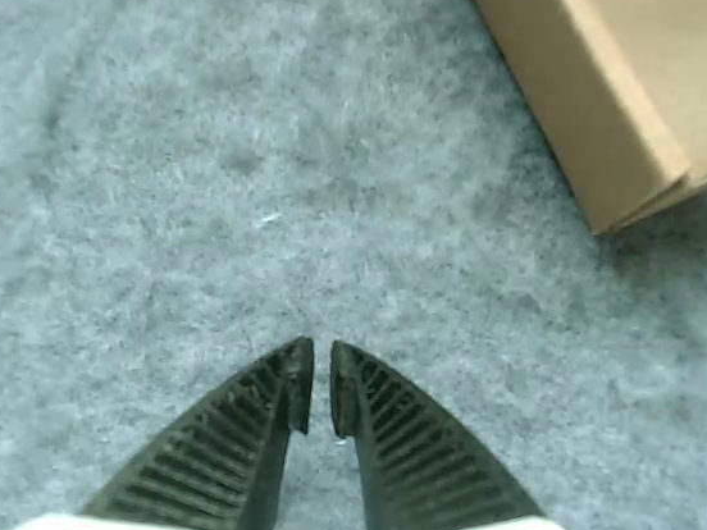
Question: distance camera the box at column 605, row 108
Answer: about 110 mm

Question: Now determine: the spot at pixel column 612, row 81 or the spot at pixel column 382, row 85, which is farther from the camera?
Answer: the spot at pixel column 382, row 85

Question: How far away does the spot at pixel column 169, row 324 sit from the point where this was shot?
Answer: about 149 mm

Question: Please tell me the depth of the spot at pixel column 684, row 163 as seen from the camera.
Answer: about 102 mm

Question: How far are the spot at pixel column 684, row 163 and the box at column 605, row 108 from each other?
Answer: about 18 mm

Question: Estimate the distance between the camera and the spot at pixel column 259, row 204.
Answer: about 151 mm

